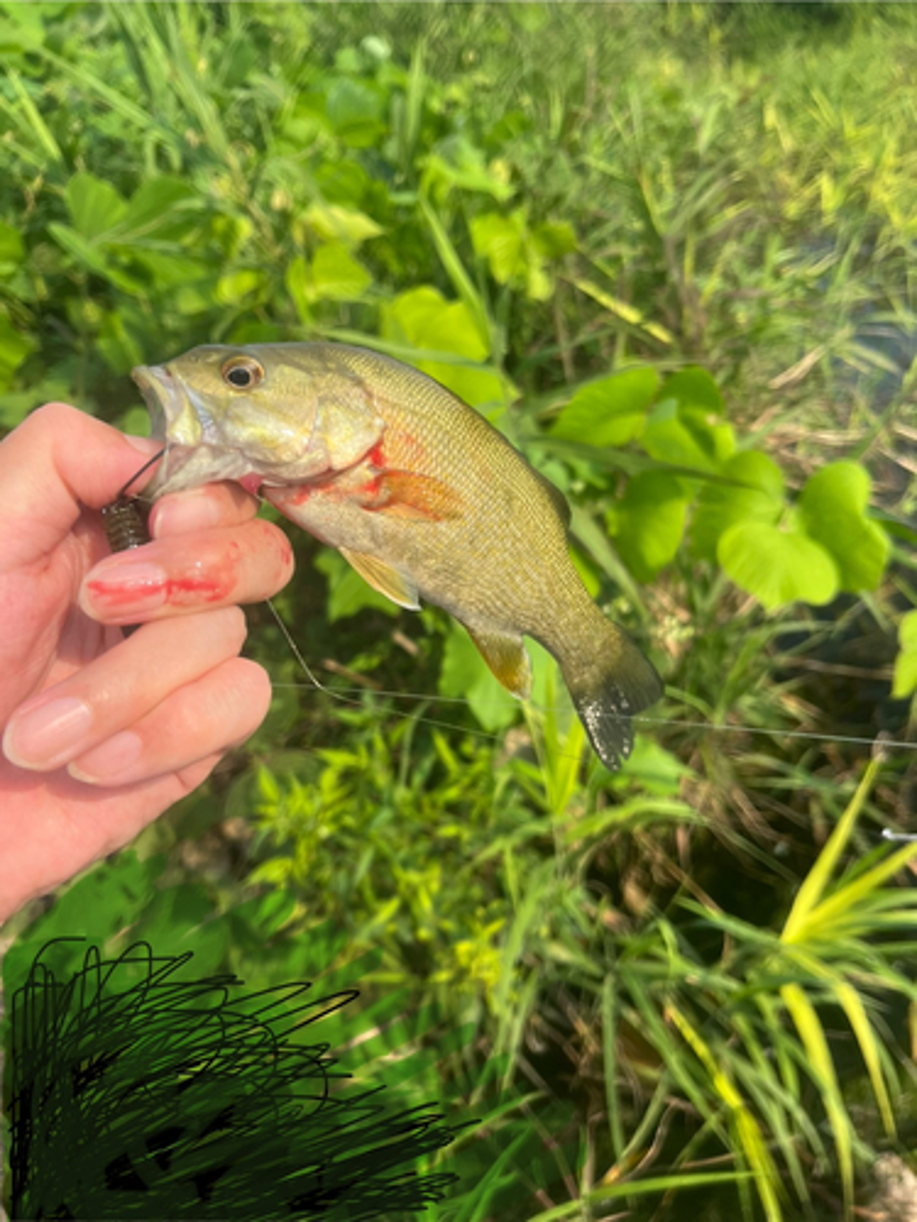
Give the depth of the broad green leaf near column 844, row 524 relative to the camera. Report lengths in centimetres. 40.2 cm, roughly.
